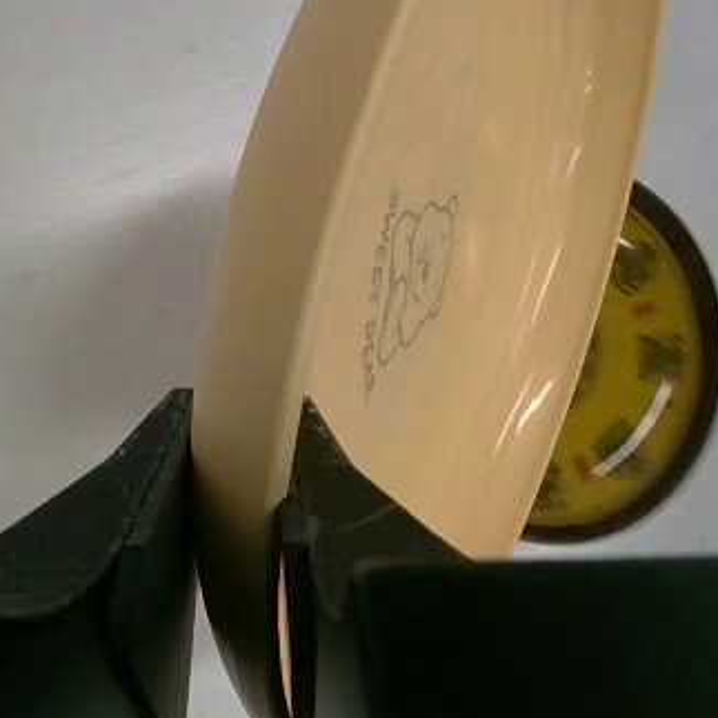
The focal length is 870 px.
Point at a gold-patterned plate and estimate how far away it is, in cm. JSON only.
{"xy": [643, 412], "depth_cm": 35.7}
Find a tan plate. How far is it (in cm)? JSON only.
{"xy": [439, 163], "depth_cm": 19.0}
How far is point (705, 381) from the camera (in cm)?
35.8
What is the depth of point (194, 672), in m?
0.332
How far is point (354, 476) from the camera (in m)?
0.102
